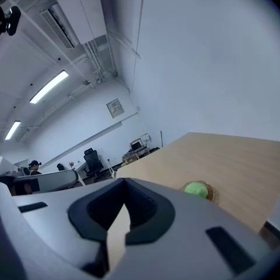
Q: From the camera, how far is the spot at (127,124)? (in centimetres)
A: ~303.6 cm
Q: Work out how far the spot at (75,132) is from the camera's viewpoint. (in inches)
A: ~109.4 in
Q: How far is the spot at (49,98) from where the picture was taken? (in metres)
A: ~1.828 m
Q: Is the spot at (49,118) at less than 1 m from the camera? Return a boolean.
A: false
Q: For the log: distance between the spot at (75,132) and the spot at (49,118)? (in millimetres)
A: ~1652 mm
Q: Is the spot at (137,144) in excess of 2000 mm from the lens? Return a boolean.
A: true
